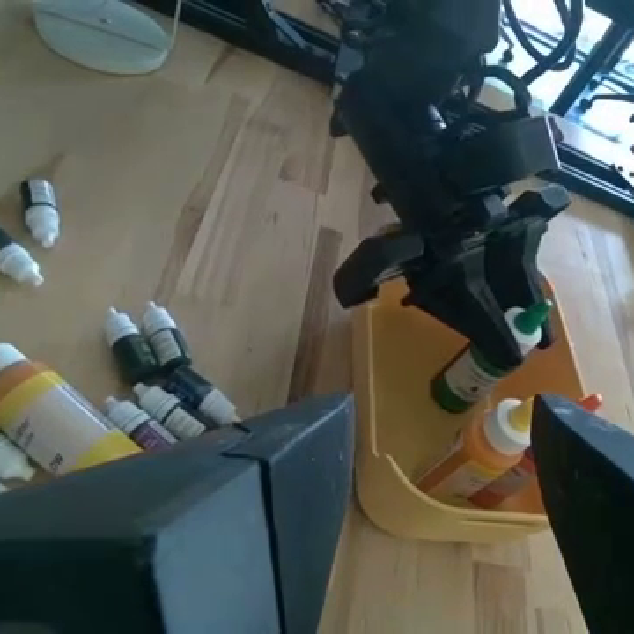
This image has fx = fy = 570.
With x increasing toward the image's left edge, which of the yellow-tipped dropper bottle near (43, 414) or the green bottle near (465, 381) has the smaller x?
the green bottle
Excluding the object nearer the left edge of the view, which one remains, the green bottle near (465, 381) or the yellow-tipped dropper bottle near (43, 414)?
the green bottle
